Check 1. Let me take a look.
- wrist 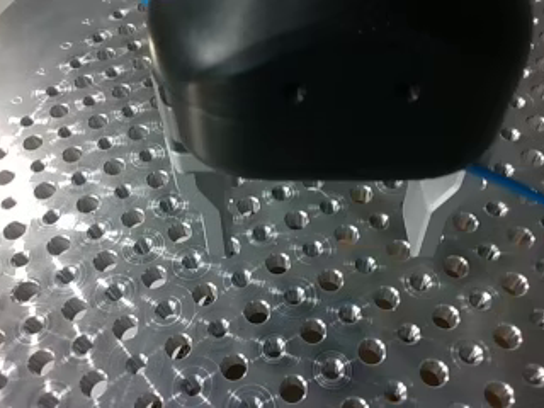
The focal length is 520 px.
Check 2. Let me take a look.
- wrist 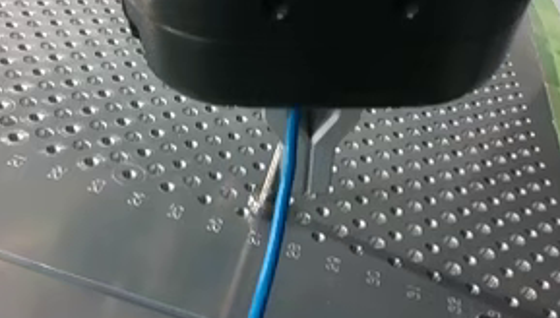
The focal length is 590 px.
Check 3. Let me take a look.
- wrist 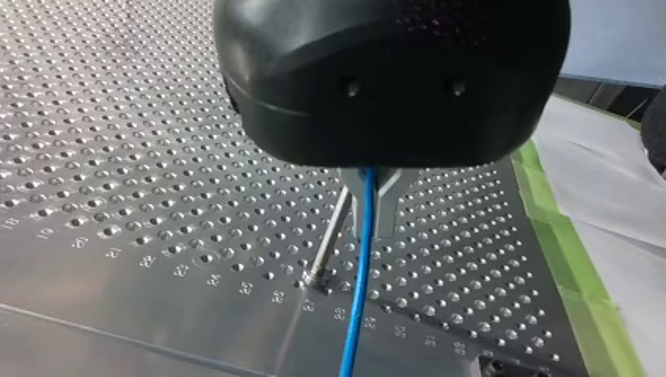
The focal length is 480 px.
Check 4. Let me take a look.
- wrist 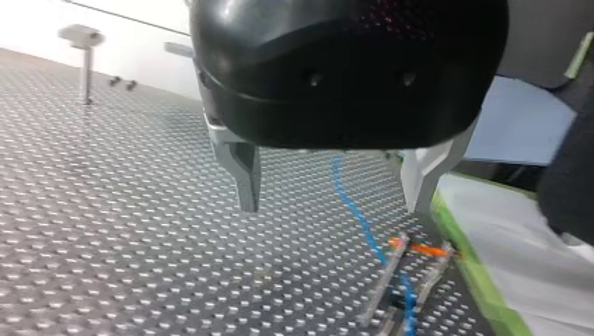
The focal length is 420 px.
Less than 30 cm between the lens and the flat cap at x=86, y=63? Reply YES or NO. NO
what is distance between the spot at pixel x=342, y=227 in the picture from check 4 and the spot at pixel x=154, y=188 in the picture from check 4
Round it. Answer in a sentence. The estimated distance from the spot at pixel x=154, y=188 in the picture from check 4 to the spot at pixel x=342, y=227 in the picture from check 4 is 23 cm.
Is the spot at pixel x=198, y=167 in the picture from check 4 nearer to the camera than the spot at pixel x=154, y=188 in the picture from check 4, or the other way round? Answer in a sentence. The spot at pixel x=154, y=188 in the picture from check 4 and the spot at pixel x=198, y=167 in the picture from check 4 differ in depth, and the closer of them is the spot at pixel x=154, y=188 in the picture from check 4.
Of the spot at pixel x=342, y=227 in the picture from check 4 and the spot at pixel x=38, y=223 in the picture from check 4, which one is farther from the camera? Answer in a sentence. As for the spot at pixel x=38, y=223 in the picture from check 4 and the spot at pixel x=342, y=227 in the picture from check 4, the farther away is the spot at pixel x=342, y=227 in the picture from check 4.
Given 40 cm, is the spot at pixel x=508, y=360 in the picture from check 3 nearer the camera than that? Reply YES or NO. YES
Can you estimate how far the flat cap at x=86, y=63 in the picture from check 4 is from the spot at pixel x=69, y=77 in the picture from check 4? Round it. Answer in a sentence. The straight-line distance between the spot at pixel x=69, y=77 in the picture from check 4 and the flat cap at x=86, y=63 in the picture from check 4 is 11 cm.
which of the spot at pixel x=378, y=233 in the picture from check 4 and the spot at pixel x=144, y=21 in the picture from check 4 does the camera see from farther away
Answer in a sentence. Depth comparison of the spot at pixel x=378, y=233 in the picture from check 4 and the spot at pixel x=144, y=21 in the picture from check 4: the farther is the spot at pixel x=144, y=21 in the picture from check 4.
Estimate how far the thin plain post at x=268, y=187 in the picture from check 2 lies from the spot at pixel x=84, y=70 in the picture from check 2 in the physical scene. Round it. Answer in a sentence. A straight line from the spot at pixel x=84, y=70 in the picture from check 2 to the thin plain post at x=268, y=187 in the picture from check 2 would be 15 cm long.
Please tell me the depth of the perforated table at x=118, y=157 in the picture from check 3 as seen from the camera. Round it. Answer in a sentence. From the lens, the perforated table at x=118, y=157 in the picture from check 3 is about 35 cm away.
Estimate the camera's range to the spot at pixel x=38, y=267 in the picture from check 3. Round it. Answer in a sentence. The estimated depth of the spot at pixel x=38, y=267 in the picture from check 3 from the camera is 26 cm.
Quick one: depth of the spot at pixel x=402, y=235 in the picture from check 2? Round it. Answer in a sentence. The camera is separated from the spot at pixel x=402, y=235 in the picture from check 2 by 31 cm.
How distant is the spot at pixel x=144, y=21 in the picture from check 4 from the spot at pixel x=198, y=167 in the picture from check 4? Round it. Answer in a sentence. The distance from the spot at pixel x=198, y=167 in the picture from check 4 to the spot at pixel x=144, y=21 in the picture from check 4 is 76 cm.
